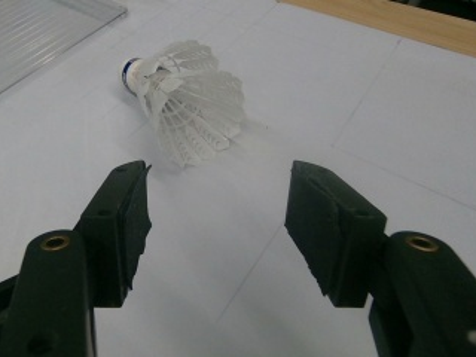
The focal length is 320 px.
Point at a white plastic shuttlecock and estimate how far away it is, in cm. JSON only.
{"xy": [185, 127], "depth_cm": 22.8}
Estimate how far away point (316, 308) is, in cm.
15.8
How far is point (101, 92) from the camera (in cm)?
25.8
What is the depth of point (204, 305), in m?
0.161
